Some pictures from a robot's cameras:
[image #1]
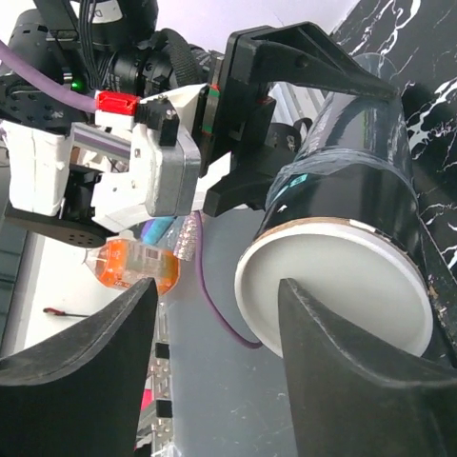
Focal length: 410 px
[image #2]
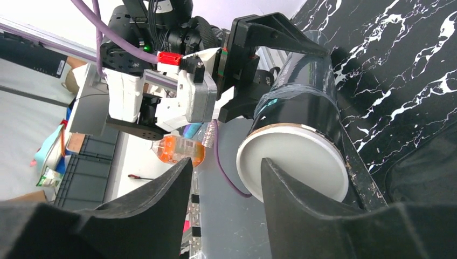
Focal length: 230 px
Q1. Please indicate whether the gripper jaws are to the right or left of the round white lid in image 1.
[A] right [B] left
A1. [B] left

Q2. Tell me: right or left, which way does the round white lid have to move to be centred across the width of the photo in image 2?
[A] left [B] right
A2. [A] left

